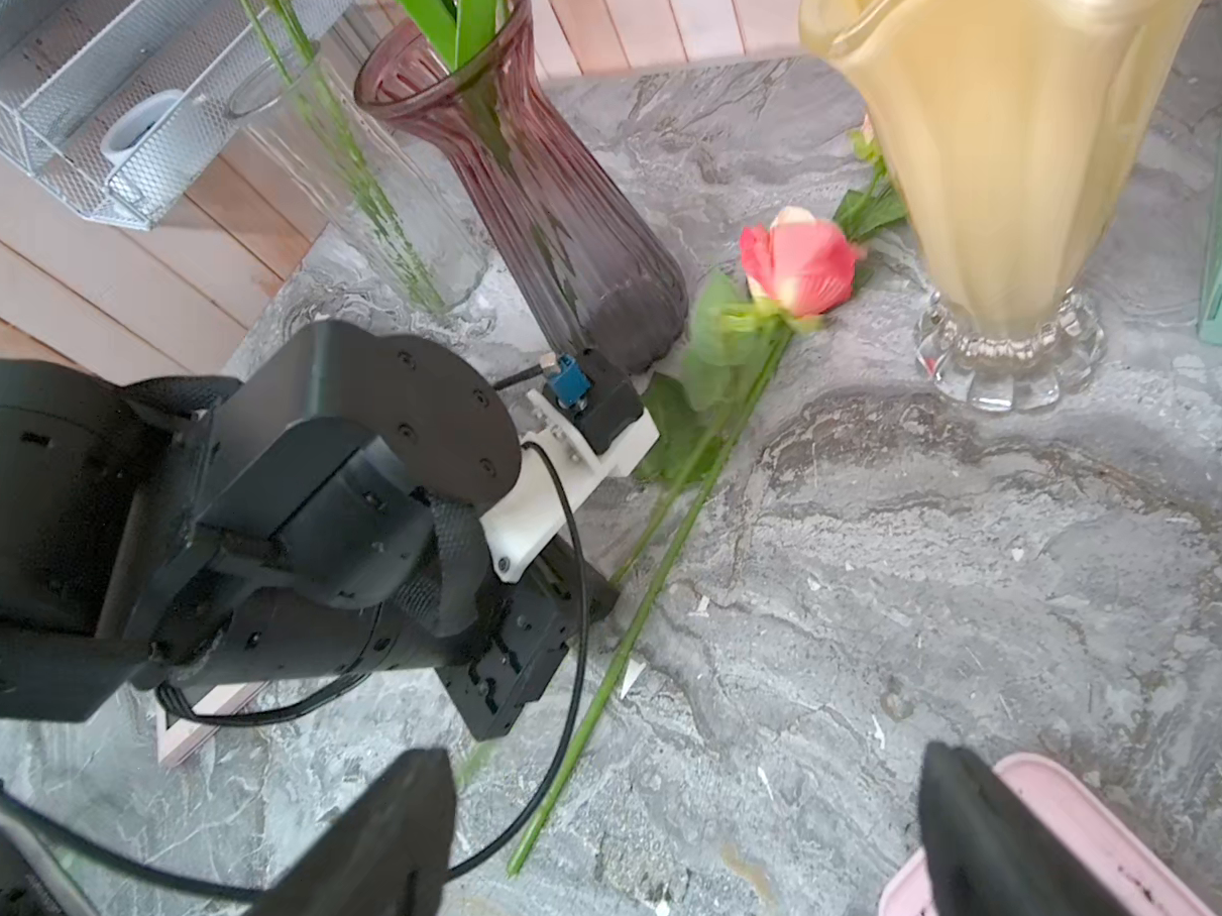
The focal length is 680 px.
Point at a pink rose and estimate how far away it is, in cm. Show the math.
Position in the image: (800, 259)
Endpoints: (741, 237), (851, 287)
Apparent span = √((851 - 741)² + (287 - 237)²) = 121 px
True span ≈ 6.9 cm
Distance from the camera = focal length · true span / apparent span = 680 · 6.9 / 121 = 38.8 cm
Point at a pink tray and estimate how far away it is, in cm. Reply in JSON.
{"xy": [1123, 865], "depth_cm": 22.7}
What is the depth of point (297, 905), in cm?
6.5
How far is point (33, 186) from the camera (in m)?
0.599
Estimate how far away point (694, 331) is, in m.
0.433
